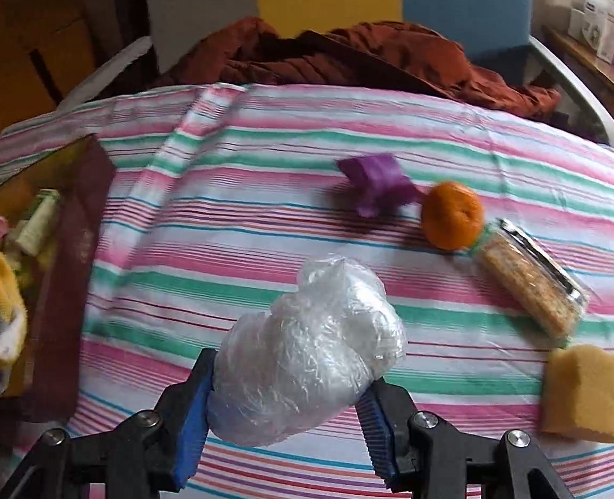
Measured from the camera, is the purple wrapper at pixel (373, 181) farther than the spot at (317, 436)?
Yes
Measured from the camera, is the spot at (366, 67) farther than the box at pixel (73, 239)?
Yes
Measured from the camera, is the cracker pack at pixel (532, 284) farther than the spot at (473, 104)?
No
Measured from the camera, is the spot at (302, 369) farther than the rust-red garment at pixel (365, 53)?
No
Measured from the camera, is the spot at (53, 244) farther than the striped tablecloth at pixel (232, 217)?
No
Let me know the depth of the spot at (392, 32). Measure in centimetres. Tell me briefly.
The spot at (392, 32) has a depth from the camera of 43.7 cm.
